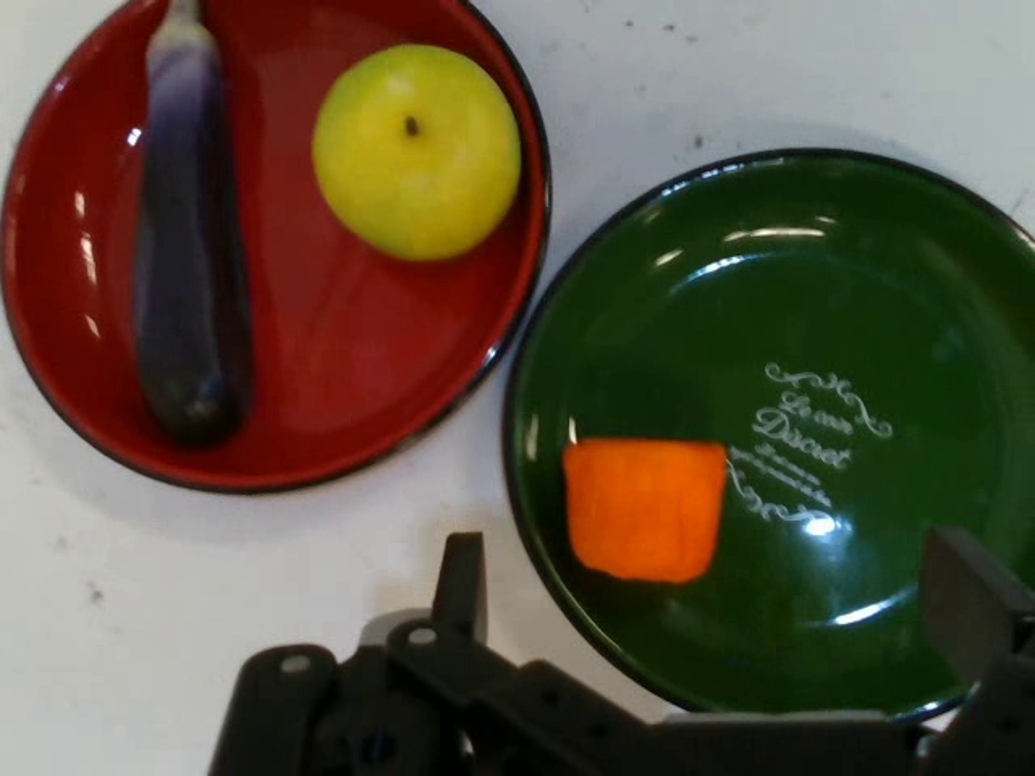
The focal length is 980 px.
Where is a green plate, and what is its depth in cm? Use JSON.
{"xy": [906, 324], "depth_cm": 40.1}
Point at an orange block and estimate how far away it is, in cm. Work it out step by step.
Location: (646, 510)
Endpoints: (567, 506), (720, 515)
Size in the image = sqrt((720 - 567)^2 + (515 - 506)^2) = 153 px
Real size: about 5.6 cm
Distance = focal length * real size / size in the image = 980 * 5.6 / 153 = 35.9 cm
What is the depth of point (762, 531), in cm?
39.4
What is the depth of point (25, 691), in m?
0.431
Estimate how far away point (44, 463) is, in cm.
45.1
